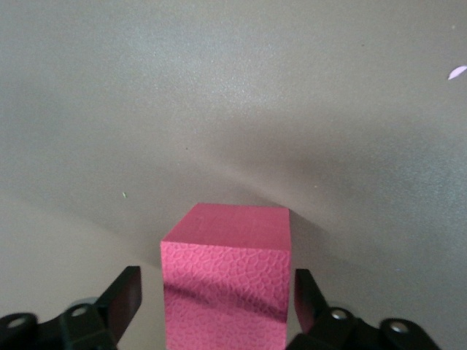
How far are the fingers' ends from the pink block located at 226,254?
4.7 cm
